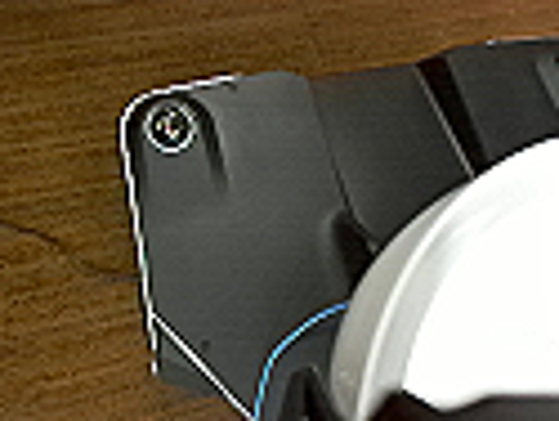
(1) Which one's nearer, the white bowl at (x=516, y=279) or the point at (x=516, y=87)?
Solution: the white bowl at (x=516, y=279)
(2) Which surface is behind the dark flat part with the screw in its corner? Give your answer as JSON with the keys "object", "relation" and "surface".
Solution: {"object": "dark flat part with a screw", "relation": "in front of", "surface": "brown wood-grain surface"}
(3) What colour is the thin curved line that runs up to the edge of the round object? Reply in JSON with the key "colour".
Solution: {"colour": "blue"}
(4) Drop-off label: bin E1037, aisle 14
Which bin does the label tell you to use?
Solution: The label says to use bin E1037.
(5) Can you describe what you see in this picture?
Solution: A dark grey part with a screw in its corner and a large rounded white object are seen close up against a brown wood-grain surface.
